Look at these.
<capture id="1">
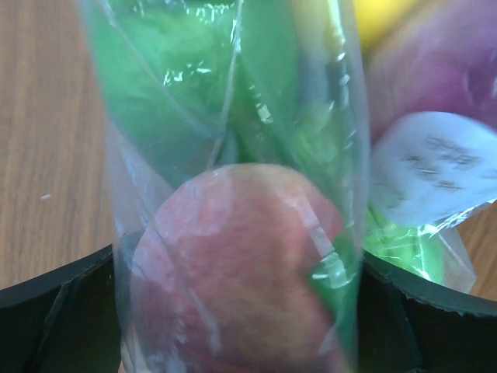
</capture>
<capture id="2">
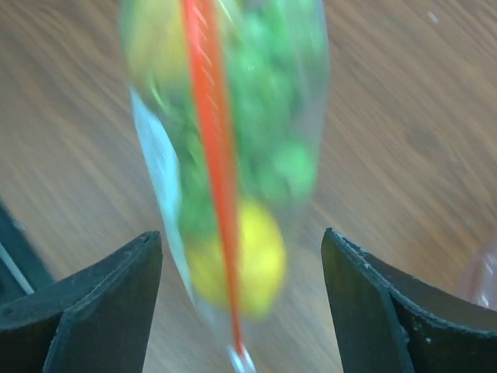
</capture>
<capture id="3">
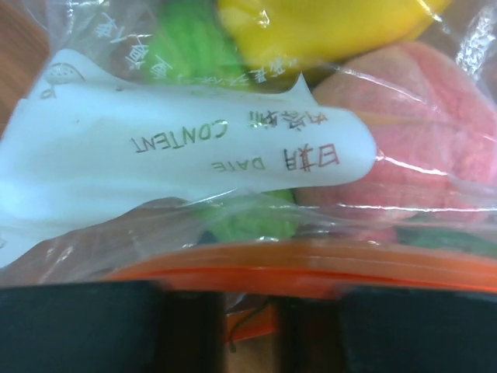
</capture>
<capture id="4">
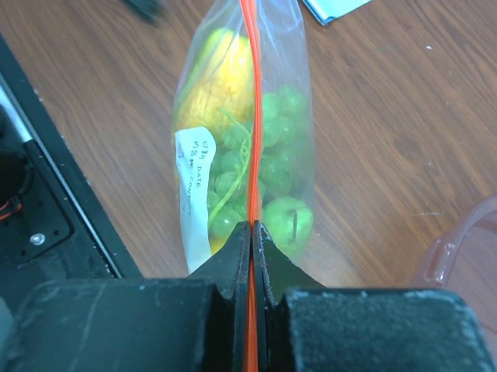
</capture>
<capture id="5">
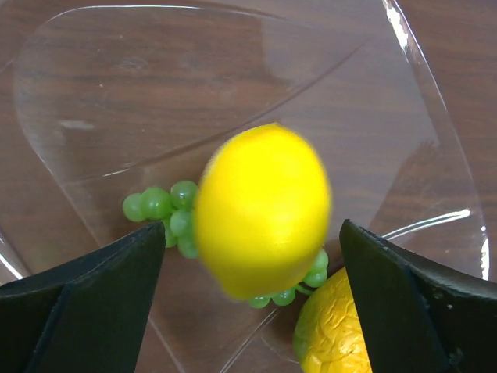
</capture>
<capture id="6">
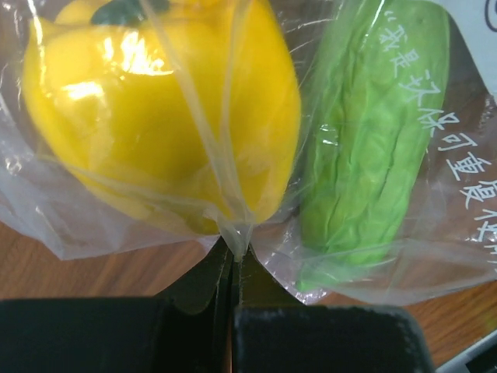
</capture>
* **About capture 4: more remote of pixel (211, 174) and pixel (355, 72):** Pixel (355, 72)
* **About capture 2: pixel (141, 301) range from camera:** 120 mm
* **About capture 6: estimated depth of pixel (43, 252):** 179 mm
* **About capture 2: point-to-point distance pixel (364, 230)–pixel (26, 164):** 334 mm
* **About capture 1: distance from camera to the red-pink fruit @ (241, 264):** 85 mm
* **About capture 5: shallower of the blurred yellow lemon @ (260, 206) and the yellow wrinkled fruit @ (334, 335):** The blurred yellow lemon
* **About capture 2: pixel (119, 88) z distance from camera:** 407 mm
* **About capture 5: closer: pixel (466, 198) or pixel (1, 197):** Pixel (1, 197)
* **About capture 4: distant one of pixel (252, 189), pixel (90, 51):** Pixel (90, 51)
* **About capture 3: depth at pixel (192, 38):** 113 mm
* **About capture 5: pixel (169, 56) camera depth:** 225 mm
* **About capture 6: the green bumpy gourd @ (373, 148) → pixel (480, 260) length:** 101 mm
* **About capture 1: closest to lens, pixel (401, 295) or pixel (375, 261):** Pixel (401, 295)
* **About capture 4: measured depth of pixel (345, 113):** 406 mm
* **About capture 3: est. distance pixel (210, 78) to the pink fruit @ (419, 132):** 75 mm
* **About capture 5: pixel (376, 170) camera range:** 271 mm
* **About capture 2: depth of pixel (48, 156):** 382 mm
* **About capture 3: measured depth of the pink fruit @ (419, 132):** 102 mm
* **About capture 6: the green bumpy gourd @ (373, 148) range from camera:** 144 mm
